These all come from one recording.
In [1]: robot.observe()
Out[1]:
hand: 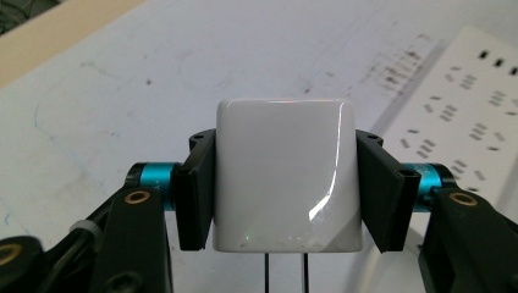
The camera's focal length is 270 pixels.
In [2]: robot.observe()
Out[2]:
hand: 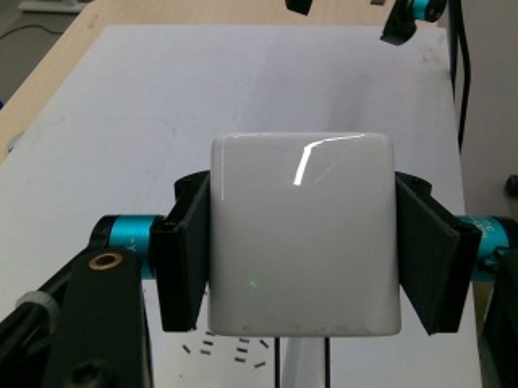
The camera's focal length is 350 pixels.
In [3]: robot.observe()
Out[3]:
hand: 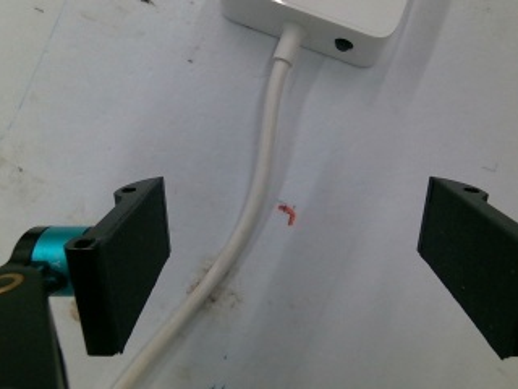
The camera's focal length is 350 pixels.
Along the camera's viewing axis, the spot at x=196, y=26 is 7.3 inches out.
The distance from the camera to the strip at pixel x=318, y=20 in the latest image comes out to 6.0 inches.
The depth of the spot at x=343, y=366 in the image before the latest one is 10.0 inches.
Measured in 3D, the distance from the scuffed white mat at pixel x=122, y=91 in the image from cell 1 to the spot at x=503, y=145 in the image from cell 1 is 12.6 inches.
